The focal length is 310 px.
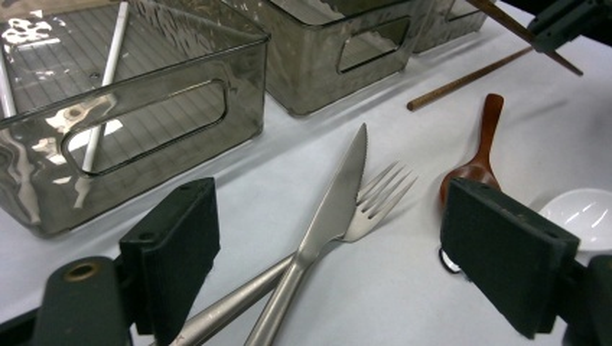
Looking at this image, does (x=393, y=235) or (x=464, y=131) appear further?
(x=464, y=131)

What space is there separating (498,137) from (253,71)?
0.717 feet

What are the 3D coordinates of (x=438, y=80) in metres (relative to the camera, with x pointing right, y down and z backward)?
(0.135, -0.096, -0.319)

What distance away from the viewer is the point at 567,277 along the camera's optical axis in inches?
2.51

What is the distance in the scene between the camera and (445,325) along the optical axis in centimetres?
16.5

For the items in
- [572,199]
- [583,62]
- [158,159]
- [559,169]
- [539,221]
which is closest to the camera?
[539,221]

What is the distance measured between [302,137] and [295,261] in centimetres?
10.5

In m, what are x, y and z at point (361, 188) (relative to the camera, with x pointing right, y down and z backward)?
(0.038, 0.010, -0.216)

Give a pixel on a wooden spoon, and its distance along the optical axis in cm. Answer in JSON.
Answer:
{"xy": [481, 153], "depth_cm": 23.7}

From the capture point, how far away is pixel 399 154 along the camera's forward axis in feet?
0.79

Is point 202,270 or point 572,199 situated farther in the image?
point 572,199

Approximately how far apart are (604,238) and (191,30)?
32.7 centimetres

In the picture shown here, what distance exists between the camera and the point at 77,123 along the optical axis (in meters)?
0.13

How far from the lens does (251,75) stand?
0.19 meters

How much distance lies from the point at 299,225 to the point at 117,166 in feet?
0.35

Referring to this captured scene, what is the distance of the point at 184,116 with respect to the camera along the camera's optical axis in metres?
0.23

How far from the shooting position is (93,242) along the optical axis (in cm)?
16.8

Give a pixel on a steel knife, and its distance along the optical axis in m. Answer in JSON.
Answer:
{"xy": [332, 206], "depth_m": 0.191}

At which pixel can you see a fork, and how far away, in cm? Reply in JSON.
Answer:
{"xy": [376, 196], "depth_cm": 21.2}

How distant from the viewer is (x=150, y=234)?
0.07 m
